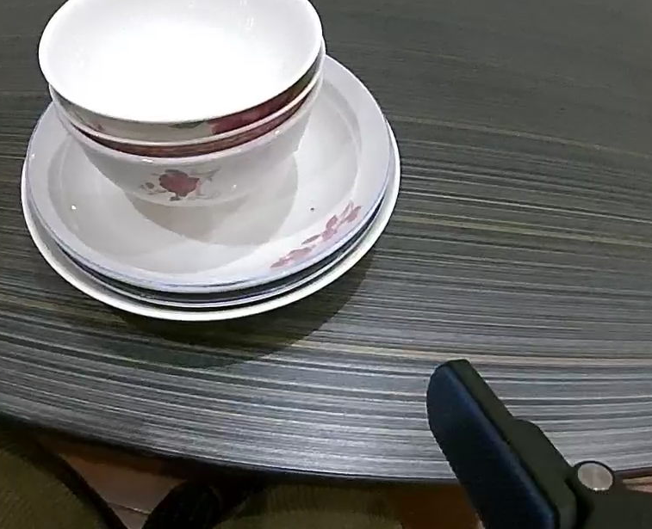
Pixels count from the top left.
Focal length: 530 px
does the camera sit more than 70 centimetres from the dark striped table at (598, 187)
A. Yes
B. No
B
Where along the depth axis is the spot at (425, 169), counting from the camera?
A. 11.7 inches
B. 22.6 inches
A
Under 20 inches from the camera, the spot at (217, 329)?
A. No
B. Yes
B
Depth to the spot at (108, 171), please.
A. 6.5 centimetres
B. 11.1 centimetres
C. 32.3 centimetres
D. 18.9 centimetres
D
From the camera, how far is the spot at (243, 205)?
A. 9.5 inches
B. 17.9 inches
A
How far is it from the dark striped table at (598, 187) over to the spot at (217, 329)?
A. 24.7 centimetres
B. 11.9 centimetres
A
